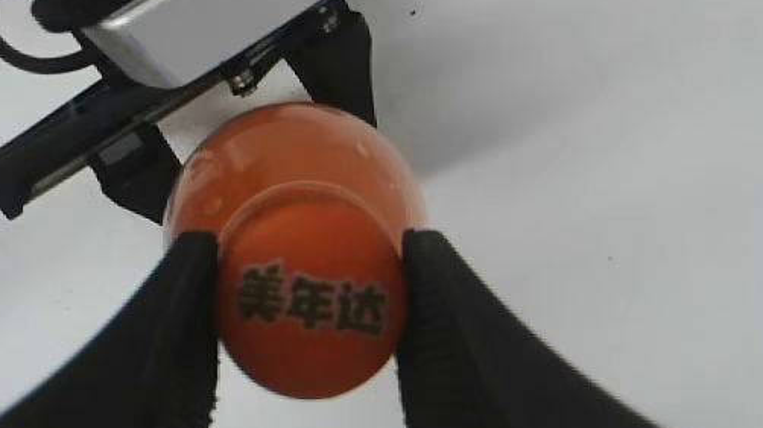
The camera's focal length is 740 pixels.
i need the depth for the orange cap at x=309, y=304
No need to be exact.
103 millimetres
